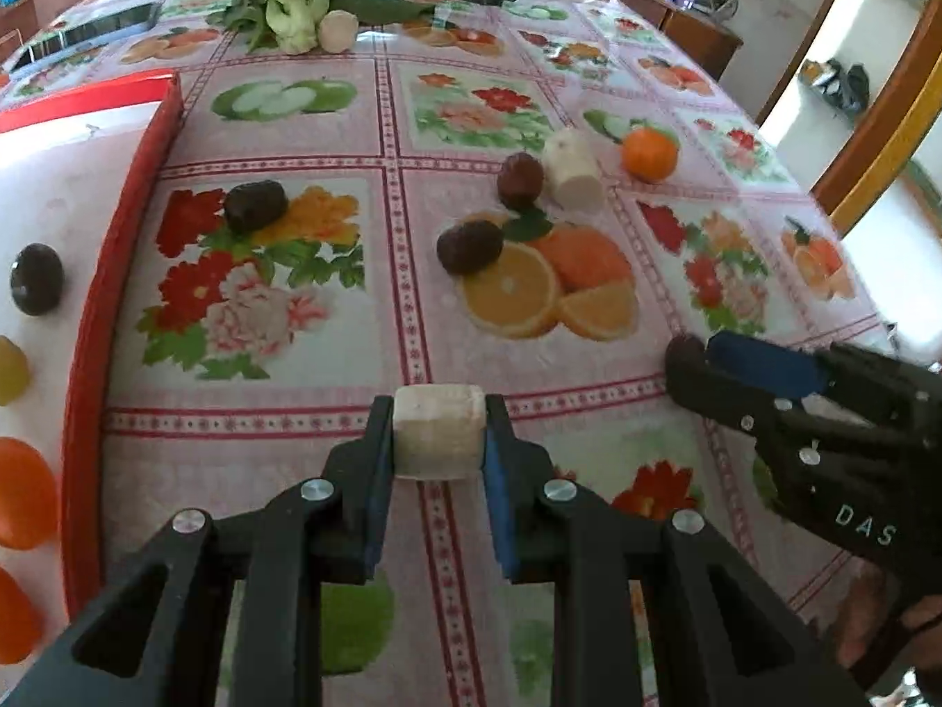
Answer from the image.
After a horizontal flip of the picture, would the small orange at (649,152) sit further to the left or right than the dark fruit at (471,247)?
Left.

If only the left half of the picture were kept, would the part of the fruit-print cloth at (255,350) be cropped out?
No.

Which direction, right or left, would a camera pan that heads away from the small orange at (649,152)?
Left.

